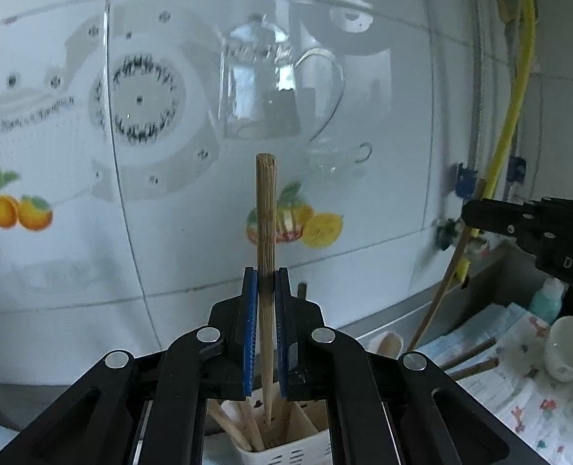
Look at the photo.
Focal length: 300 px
**Question:** the spot at (94, 319) or the spot at (500, 349) nearer to camera
**Answer:** The spot at (94, 319)

**Question:** I need to know which of the spot at (264, 57) and the spot at (425, 29) is farther from the camera.
**Answer:** The spot at (425, 29)

**Question:** how far away is the spot at (180, 264) from the camera in this shot
Give it in millimetres.
**Answer:** 239 mm

